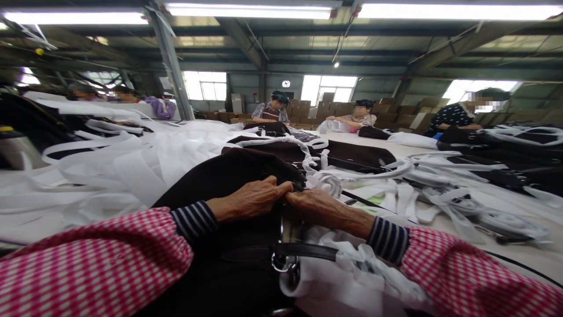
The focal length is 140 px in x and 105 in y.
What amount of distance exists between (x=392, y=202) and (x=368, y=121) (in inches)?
61.65

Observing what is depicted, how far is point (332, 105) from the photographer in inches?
186.02

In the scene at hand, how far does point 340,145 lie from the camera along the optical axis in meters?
0.67

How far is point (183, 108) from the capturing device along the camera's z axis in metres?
1.26

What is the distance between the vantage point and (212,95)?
654.3cm

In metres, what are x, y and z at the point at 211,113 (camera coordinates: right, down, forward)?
(-3.300, -2.717, 6.421)

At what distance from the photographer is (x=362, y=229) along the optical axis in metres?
0.21

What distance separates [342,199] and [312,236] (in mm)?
167

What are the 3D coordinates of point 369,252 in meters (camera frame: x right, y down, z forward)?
(0.092, 0.133, 0.145)

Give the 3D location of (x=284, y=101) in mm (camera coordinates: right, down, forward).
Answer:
(20, -826, 1536)

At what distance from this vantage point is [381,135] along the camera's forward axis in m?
1.29

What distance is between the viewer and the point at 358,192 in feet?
1.36

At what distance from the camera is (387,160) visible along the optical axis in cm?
55.7

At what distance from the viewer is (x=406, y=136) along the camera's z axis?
1.21 metres
